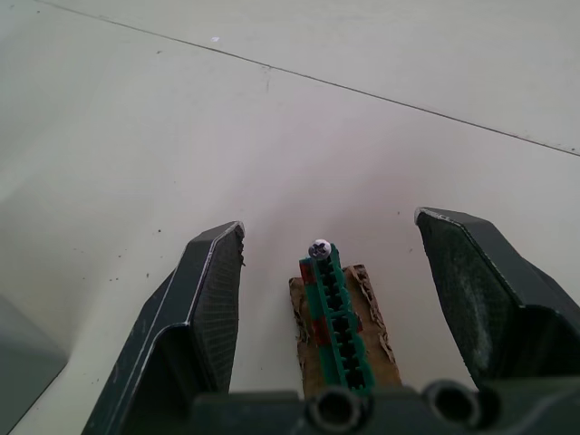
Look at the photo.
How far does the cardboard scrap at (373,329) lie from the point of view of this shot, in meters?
approximately 0.099 m

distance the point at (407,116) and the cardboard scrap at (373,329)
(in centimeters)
approximately 9.7 cm

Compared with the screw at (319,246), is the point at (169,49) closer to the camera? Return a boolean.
false

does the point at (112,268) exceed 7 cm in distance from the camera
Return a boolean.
true

